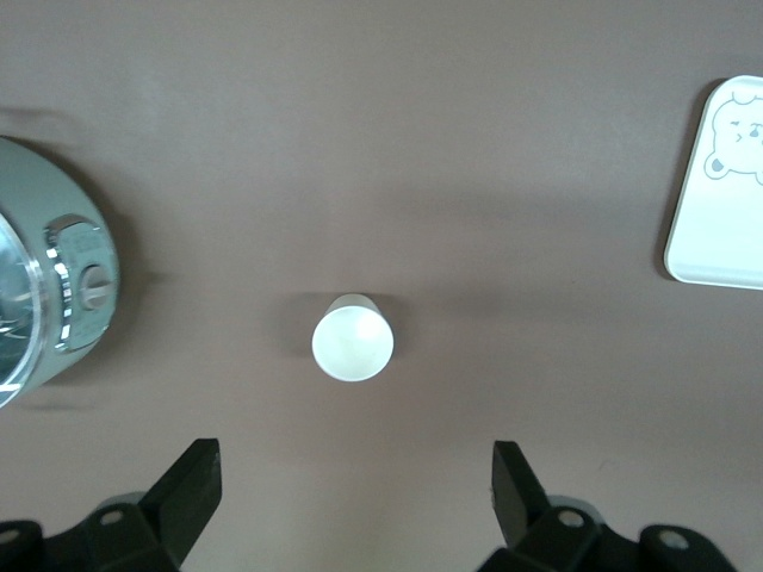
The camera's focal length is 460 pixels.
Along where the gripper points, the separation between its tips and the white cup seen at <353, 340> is 28 centimetres.
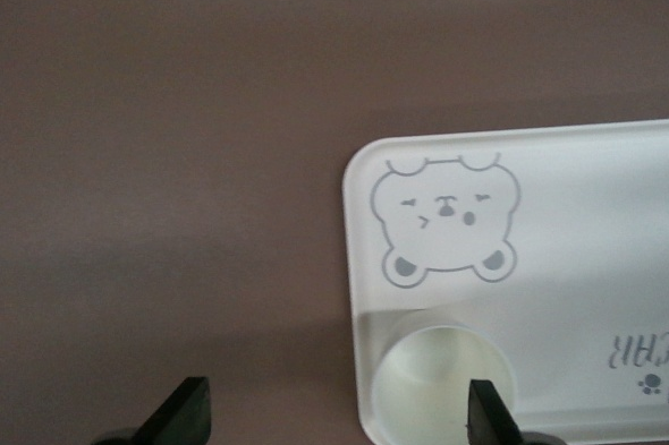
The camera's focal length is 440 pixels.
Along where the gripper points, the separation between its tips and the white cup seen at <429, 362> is 14 centimetres.
